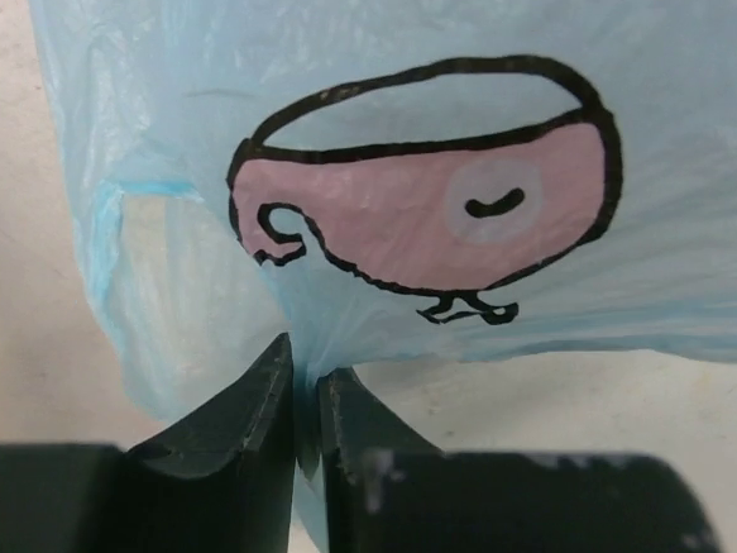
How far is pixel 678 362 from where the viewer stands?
0.201 metres

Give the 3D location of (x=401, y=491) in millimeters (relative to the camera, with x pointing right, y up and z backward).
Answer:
(2, -12, -31)

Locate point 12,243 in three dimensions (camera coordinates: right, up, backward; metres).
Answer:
(-0.131, 0.012, -0.191)

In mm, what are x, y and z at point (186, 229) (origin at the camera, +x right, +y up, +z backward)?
(-65, 17, -190)

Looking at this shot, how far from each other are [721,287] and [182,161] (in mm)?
187

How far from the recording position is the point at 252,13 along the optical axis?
17.7 cm

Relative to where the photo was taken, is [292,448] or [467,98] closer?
[292,448]

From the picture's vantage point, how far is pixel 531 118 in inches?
7.08

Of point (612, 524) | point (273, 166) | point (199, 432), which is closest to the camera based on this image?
point (612, 524)

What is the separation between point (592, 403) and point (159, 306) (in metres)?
0.161

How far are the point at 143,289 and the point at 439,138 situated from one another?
116mm

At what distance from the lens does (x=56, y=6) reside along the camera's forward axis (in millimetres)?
178

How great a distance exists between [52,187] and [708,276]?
0.750 feet

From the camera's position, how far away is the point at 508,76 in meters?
0.180

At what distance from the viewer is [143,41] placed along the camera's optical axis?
179mm

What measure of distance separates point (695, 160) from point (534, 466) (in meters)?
0.185

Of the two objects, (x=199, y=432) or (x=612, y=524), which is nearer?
(x=612, y=524)

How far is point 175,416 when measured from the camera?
0.200m

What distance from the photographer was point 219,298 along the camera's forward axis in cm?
19.2

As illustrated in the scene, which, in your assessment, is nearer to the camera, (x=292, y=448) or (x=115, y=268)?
(x=292, y=448)

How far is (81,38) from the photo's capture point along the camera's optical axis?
179 mm

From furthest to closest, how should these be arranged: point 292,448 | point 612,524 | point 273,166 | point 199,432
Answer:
point 273,166 → point 292,448 → point 199,432 → point 612,524

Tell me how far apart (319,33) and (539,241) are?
9.8cm
